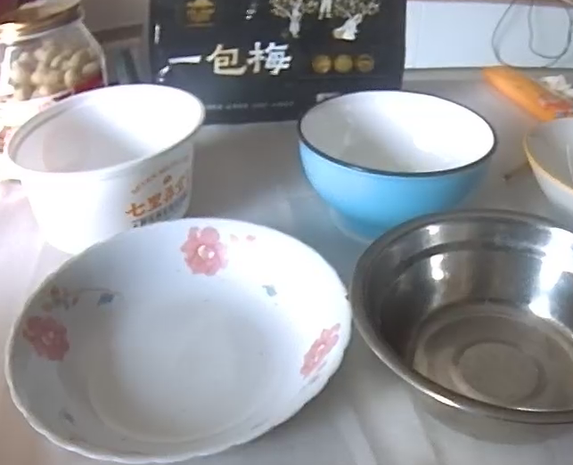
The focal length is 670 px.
Input: Compare the surface at (290, 26) with the steel bowl seen at (511, 321): which one is closer to the camera?
Output: steel bowl seen at (511, 321)
Input: i need the depth for the floral white dish seen at (178, 338)
I need it in cm. Number only.
Output: 38.8
Input: Depth estimate for the small peanut jar, please. I need it in cm. Number only.
Output: 53.5
Input: Does the photo show a black snack bag? True or false?
Output: True.
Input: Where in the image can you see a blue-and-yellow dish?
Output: Not in the image.
Input: Measured from the camera, is the surface at (345, 89) farther than the surface at (495, 83)? True or false?
Output: False.
